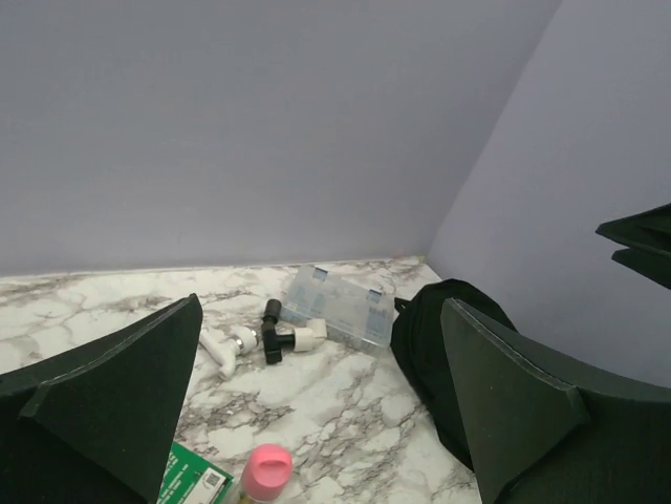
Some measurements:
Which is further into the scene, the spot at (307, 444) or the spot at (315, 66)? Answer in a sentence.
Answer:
Seen from the camera, of the spot at (307, 444) and the spot at (315, 66) the further one is the spot at (315, 66).
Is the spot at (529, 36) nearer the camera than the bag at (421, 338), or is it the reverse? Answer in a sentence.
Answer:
Between the spot at (529, 36) and the bag at (421, 338), the one more in the foreground is the bag at (421, 338).
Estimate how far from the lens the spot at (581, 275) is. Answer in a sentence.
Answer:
The spot at (581, 275) appears at a camera distance of 82.6 cm.
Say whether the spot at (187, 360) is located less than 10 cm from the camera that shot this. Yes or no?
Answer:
No
